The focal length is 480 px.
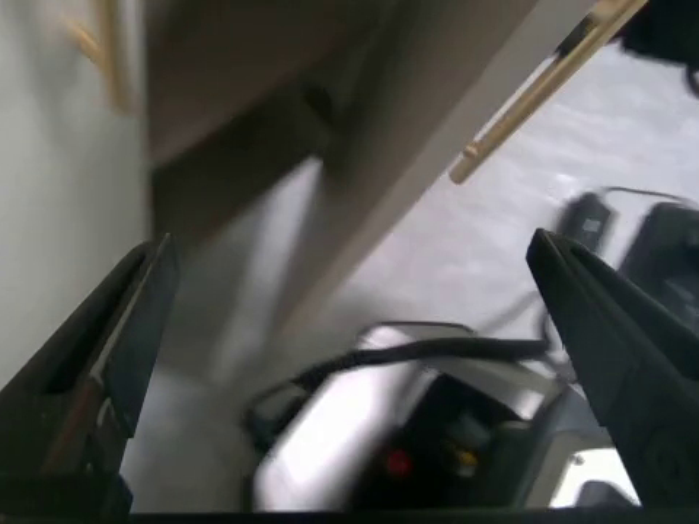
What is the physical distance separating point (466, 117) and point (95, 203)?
0.255 metres

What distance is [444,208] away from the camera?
3.405 feet

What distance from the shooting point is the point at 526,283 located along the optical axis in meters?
1.081

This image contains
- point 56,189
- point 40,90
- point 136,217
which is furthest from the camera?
point 136,217

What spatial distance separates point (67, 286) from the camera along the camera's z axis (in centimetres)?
37.4

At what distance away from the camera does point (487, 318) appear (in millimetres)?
995

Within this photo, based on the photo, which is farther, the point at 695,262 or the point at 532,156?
the point at 532,156

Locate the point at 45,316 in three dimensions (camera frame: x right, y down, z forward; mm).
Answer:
(-251, 45, 375)

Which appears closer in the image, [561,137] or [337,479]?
[337,479]

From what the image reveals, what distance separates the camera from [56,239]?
311mm

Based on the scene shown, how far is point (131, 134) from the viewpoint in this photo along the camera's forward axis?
30.9 cm

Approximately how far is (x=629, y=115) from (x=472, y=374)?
4.307 feet

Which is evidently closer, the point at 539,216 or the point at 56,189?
the point at 56,189

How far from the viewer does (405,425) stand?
564mm

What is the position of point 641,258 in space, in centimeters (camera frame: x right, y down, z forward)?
(33.6, -0.4, 56.4)

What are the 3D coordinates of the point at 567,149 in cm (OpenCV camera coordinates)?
(58.5, -30.4, 131.1)

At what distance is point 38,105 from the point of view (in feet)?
0.720

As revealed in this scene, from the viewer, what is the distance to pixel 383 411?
0.573 meters

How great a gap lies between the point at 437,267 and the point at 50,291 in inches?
29.58

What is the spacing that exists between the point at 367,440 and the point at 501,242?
66.7cm

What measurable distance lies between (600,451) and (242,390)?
0.500 meters

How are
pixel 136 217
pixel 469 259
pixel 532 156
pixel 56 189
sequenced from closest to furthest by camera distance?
pixel 56 189
pixel 136 217
pixel 469 259
pixel 532 156

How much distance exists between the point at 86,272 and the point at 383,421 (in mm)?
368
